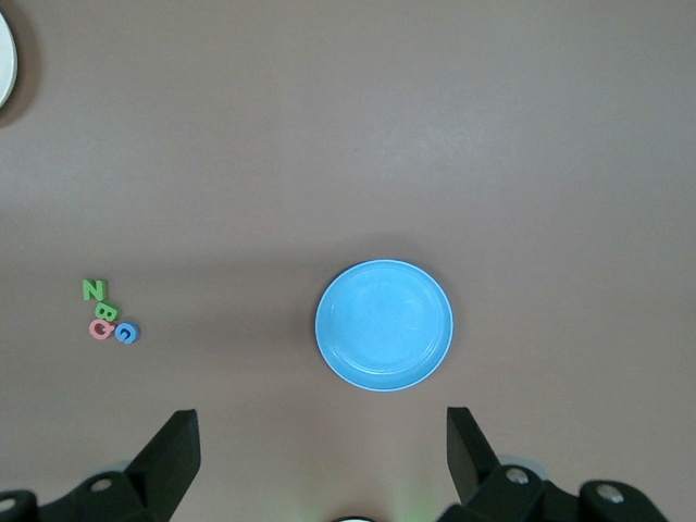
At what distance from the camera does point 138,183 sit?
60.1 cm

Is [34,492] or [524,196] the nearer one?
[524,196]

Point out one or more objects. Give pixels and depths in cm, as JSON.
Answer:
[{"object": "blue plate", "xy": [385, 324], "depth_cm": 62.3}]

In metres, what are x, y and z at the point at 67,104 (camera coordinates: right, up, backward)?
(-0.397, 0.222, -0.585)

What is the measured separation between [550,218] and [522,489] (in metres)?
0.56

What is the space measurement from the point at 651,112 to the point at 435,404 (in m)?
0.51

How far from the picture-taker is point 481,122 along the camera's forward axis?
0.58m

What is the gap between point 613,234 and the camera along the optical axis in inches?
23.46

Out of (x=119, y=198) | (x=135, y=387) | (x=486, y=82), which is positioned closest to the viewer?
(x=486, y=82)

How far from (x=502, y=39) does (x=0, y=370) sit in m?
0.89

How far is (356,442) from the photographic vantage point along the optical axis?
660mm

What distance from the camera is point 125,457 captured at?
674 millimetres

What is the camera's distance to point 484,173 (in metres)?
0.59

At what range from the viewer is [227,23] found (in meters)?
0.56

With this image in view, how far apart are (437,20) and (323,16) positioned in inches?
5.99

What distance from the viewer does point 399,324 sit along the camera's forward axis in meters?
0.62

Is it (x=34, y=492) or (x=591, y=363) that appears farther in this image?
(x=34, y=492)

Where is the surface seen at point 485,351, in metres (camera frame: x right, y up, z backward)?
(0.202, -0.134, -0.630)
